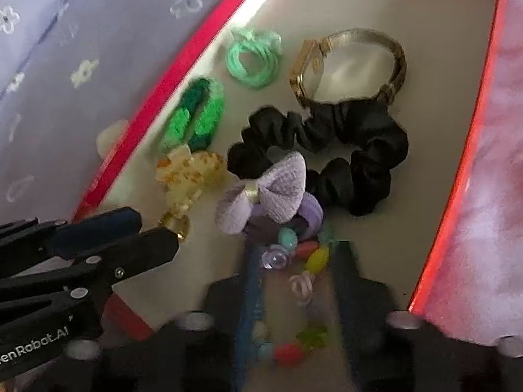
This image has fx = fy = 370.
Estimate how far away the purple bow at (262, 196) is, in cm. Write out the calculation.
Physical size ≈ 2.0 cm
Endpoints: (254, 181), (278, 222)
Size in the image = √((278 − 254)² + (222 − 181)²) = 48 px
Depth = focal length × physical size / size in the image = 370 × 2.0 / 48 = 15.4 cm
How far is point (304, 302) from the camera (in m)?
0.140
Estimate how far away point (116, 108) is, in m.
0.295
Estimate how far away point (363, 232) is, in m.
0.149
